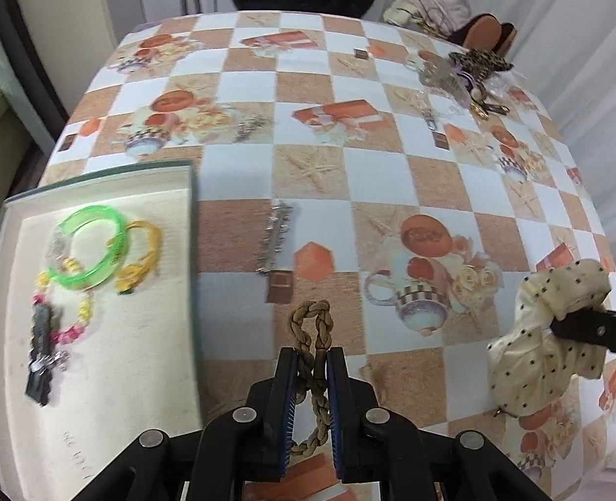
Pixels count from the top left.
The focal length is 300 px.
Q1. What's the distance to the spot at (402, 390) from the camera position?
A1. About 20.1 centimeters

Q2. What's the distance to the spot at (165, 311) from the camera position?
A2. About 20.0 centimeters

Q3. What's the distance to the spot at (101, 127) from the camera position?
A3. About 26.7 centimeters

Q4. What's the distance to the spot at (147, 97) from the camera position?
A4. About 29.0 centimeters

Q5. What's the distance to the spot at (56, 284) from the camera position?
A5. About 18.9 centimeters

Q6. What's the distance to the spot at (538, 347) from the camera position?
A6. About 12.0 centimeters

